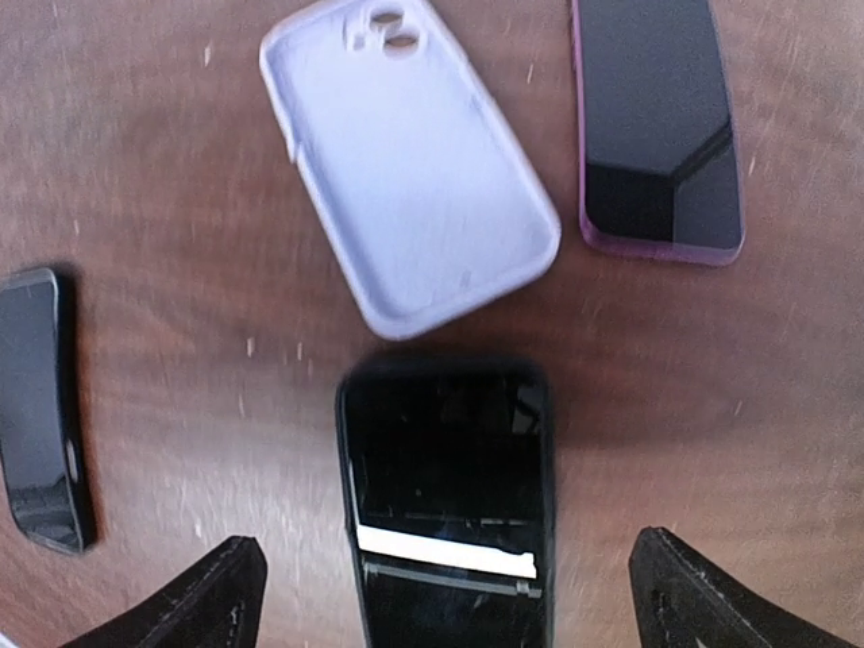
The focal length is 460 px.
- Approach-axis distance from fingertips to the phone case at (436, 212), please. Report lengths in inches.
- Approx. 4.2in
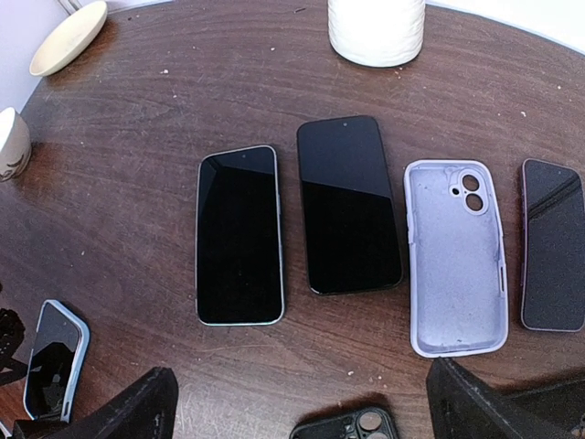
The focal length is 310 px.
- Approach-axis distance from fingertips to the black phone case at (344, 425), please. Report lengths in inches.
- Approx. 1.9in
